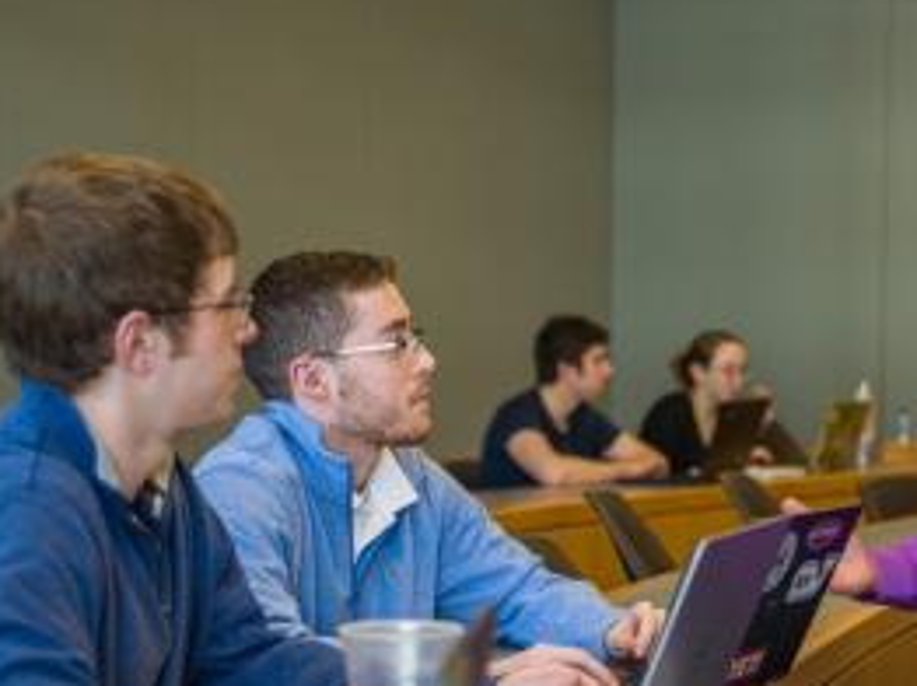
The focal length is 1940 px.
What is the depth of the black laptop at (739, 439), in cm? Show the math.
Endpoints: (746, 395), (731, 469)
True span: about 29.2 cm
Span in the image = sqrt((746 - 731)^2 + (469 - 395)^2) = 76 px
Depth = focal length * true span / span in the image = 1940 * 29.2 / 76 = 745.4 cm
